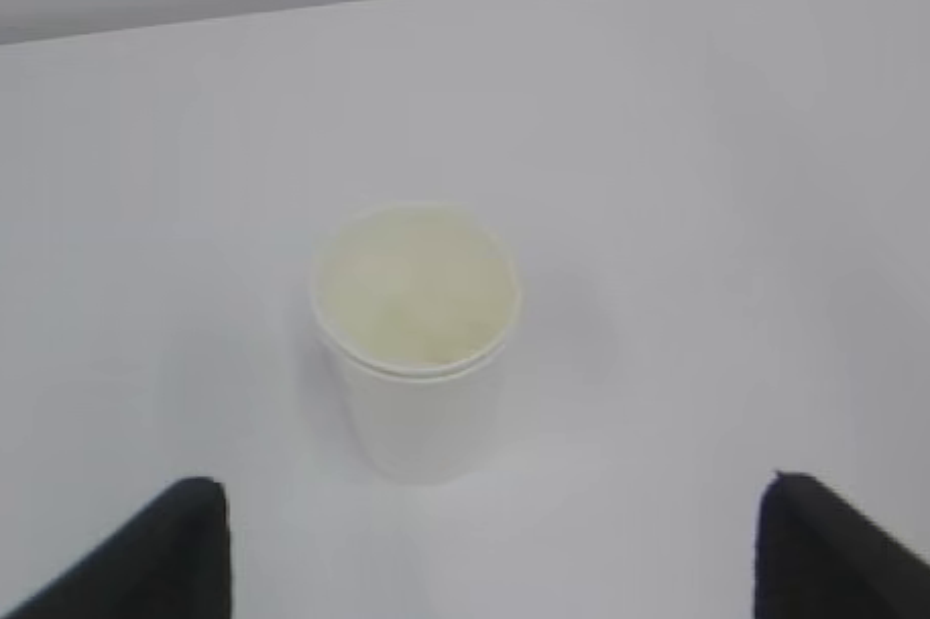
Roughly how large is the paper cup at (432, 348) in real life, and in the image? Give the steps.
Physical size ≈ 10.0 cm
Endpoints: (386, 207), (472, 466)
Size in pixels = √((472 - 386)² + (466 - 207)²) = 273 px
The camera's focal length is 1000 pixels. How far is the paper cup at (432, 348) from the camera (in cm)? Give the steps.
Depth = focal length · physical size / size in pixels = 1000 · 10.0 / 273 = 36.6 cm
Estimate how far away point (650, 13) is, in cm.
57.2
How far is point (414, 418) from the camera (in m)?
0.333
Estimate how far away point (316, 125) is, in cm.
51.1
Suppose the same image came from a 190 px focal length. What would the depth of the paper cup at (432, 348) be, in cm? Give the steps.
Depth = focal length · physical size / size in pixels = 190 · 10.0 / 273 = 7.0 cm
